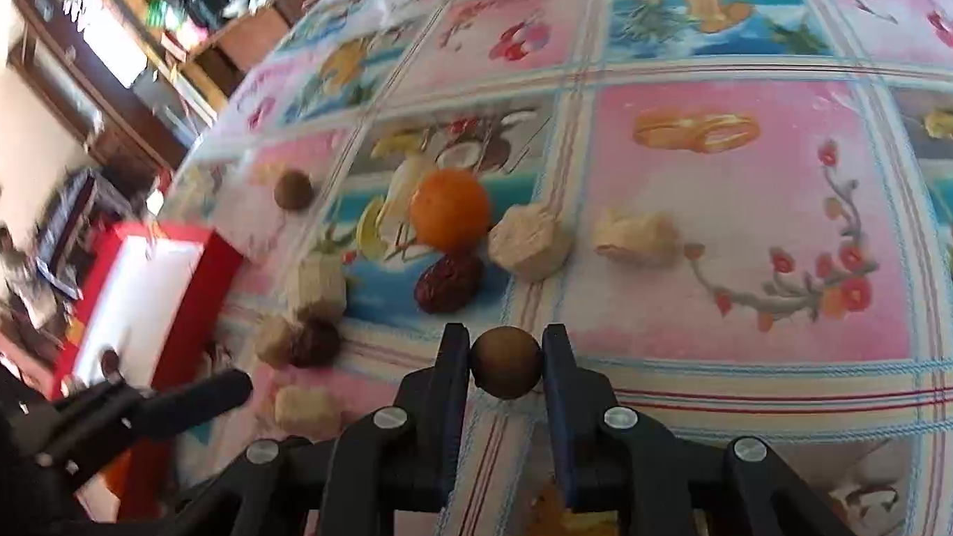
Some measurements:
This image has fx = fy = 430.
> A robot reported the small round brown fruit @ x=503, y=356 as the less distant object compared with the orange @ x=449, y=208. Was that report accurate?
yes
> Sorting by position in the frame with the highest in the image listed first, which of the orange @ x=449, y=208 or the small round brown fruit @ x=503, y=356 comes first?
the orange
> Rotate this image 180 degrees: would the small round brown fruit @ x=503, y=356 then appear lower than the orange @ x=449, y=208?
no
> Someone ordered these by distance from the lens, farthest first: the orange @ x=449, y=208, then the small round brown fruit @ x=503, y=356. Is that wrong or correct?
correct
